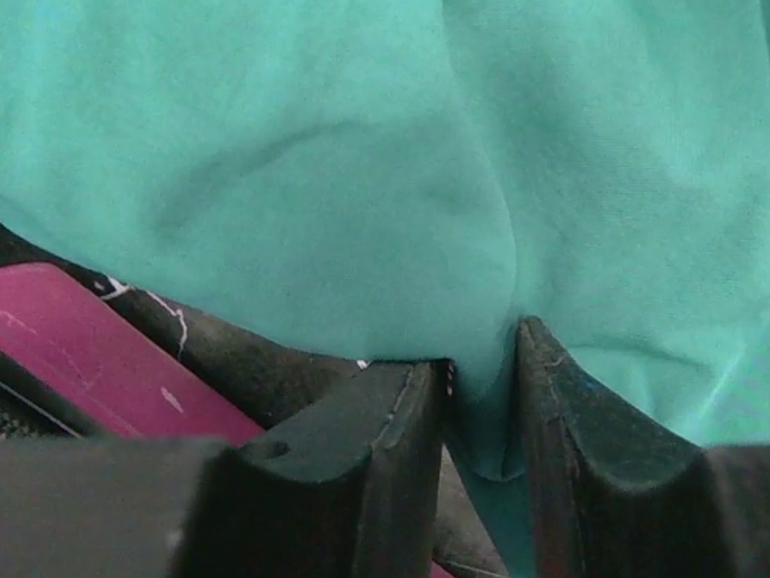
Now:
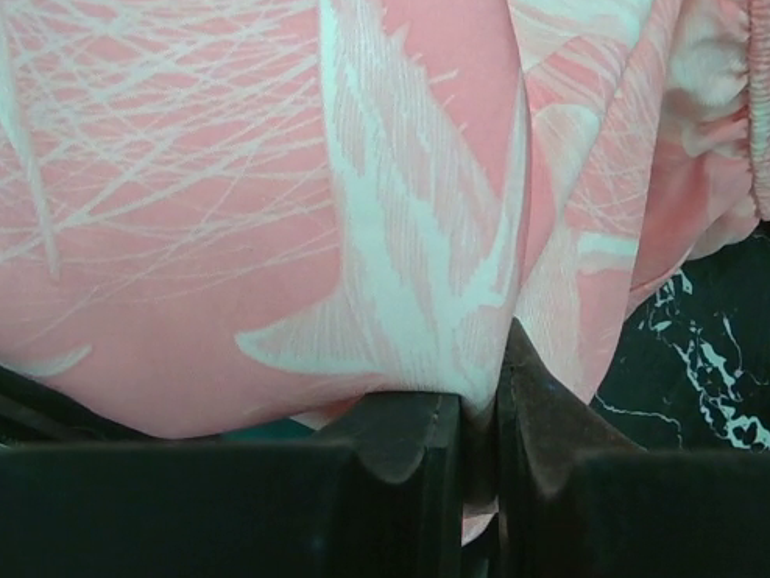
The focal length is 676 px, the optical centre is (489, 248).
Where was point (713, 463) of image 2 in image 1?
on the gripper
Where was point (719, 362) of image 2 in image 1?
out of view
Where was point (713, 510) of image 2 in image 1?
on the gripper
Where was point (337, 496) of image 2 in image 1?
on the gripper
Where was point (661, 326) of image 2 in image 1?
out of view
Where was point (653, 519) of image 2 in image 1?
on the gripper
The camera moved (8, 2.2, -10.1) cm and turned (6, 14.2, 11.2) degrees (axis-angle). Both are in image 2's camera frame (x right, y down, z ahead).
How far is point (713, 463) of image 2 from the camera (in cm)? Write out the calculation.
In image 1: it moves with the camera, so can't triangulate
Depth: about 3.4 cm
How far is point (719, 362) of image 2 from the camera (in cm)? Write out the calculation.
In image 1: out of view, so can't triangulate
Depth: about 45.2 cm
